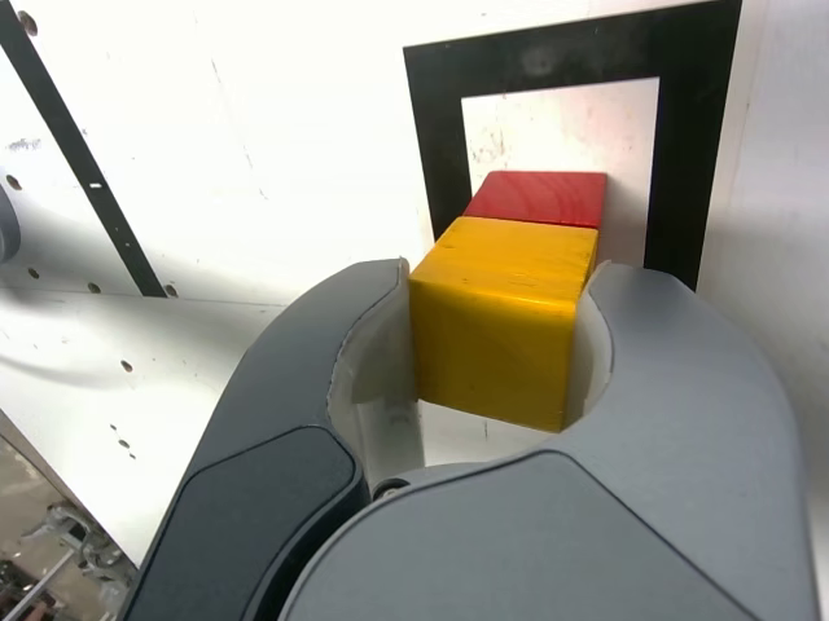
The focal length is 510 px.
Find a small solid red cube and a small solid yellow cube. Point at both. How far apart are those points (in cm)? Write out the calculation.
Small solid red cube: at (543, 197), depth ≈ 15.9 cm
Small solid yellow cube: at (499, 317), depth ≈ 11.1 cm
Difference in the image plane ≈ 4.3 cm
Depth difference = 15.9 − 11.1 = 4.8 cm
Distance = √(difference in the image plane² + depth difference²) = √(4.3² + 4.8²) = 6.4 cm
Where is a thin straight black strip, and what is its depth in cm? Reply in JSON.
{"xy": [84, 170], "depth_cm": 25.4}
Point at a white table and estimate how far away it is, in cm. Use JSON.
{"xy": [261, 144], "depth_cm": 20.9}
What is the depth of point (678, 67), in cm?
14.6
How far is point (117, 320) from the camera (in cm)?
32.2
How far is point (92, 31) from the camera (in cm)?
20.6
